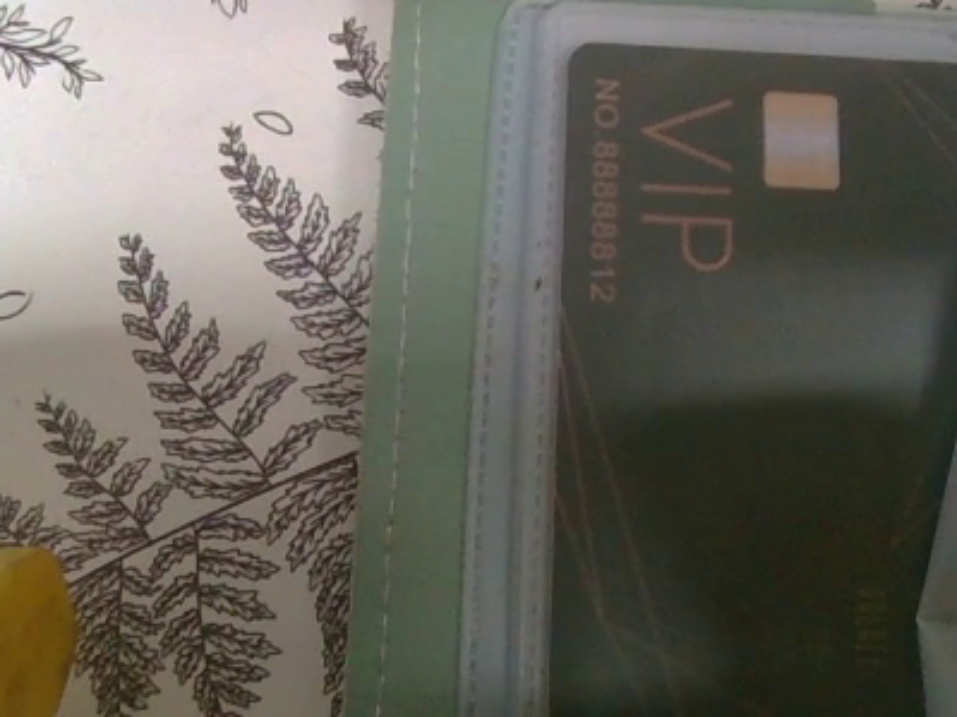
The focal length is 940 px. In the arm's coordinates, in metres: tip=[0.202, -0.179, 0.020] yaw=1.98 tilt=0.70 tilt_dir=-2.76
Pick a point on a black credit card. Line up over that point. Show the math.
Black credit card: at (780, 217)
Where the gripper would land: (532, 584)
Offset right in the image: about 0.028 m
Offset up in the image: about 0.038 m
Image right, in the arm's axes = (cos(yaw), sin(yaw)) = (cos(1.98), sin(1.98)) = (-0.398, 0.917)
Image up, in the arm's axes = (-sin(yaw), cos(yaw)) = (-0.917, -0.398)
Move = offset right * image right + offset up * image up = 0.028 * (-0.398, 0.917) + 0.038 * (-0.917, -0.398) = (-0.046, 0.011) m
Target = tip + move = (0.202, -0.179) + (-0.046, 0.011) = (0.156, -0.168) m
Distance to move = sqrt((-0.046)^2 + 0.011^2) = 0.047 m
Lined up to begin with (within 0.02 m)? 0.047 >= 0.02, so no
